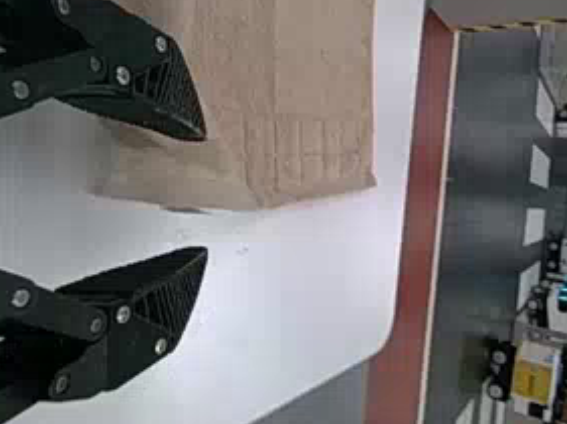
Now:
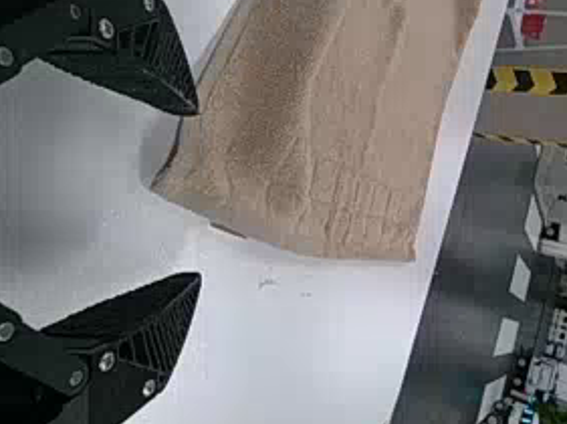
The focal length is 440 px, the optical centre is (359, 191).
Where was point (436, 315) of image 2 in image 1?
[458, 220]
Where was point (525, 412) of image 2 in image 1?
[562, 291]
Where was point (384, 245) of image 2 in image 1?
[331, 179]
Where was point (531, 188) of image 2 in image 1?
[537, 73]
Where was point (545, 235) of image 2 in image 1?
[559, 118]
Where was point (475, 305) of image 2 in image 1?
[496, 202]
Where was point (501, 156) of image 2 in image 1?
[498, 46]
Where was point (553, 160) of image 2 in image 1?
[556, 38]
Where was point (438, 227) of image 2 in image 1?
[400, 143]
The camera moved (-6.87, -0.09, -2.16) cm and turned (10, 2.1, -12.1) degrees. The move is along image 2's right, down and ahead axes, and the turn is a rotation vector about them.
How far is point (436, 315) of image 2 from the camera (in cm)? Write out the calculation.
Match in image 1: (458, 220)
Lens distortion: small
Corrected for the turn = (458, 220) rotated by (-10, -2.1, 12.1) degrees = (427, 317)
Shift in x = 427 - 436 = -9 px, too small to triangulate
Depth by eye: about 359.8 cm
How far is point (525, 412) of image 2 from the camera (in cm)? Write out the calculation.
Match in image 1: (562, 291)
Lens distortion: small
Corrected for the turn = (562, 291) rotated by (-10, -2.1, 12.1) degrees = (521, 415)
Shift in x = 521 - 525 = -4 px, too small to triangulate
Depth by eye: about 651.8 cm
